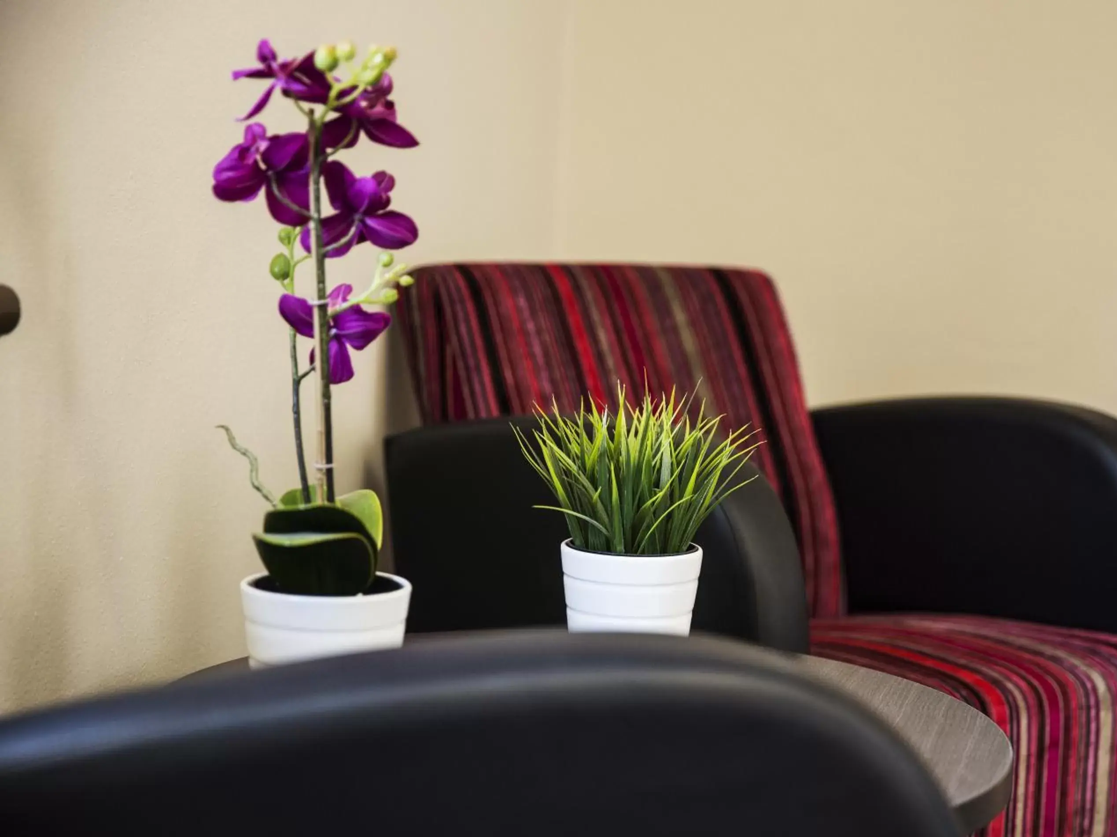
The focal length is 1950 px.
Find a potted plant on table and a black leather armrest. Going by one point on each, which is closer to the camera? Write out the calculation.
Potted plant on table: pixel (334, 320), depth ≈ 148.9 cm
Black leather armrest: pixel (521, 541), depth ≈ 195.5 cm
Comparison: 148.9 < 195.5
Answer: potted plant on table
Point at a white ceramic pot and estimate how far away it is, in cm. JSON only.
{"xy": [321, 623], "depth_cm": 138.0}
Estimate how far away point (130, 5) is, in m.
1.675
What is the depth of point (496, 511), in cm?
197.6
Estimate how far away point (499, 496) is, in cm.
197.1
